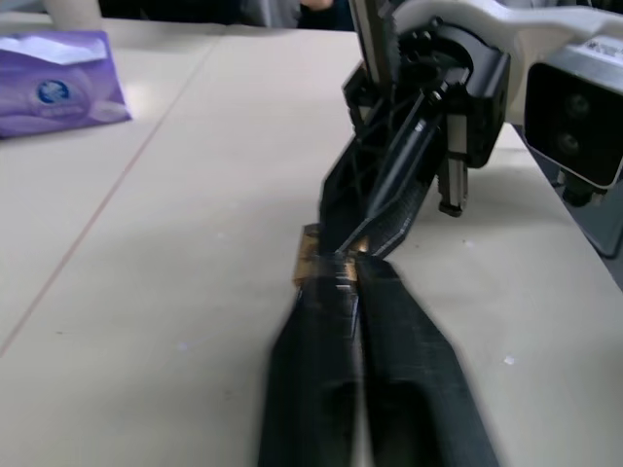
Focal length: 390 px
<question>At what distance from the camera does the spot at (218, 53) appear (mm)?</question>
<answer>Roughly 560 millimetres</answer>
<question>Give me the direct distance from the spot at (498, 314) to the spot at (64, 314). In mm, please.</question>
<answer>Roughly 263 millimetres</answer>
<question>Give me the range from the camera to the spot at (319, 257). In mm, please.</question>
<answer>Roughly 89 millimetres</answer>
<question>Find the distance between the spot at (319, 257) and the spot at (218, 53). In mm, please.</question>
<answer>Roughly 562 millimetres</answer>
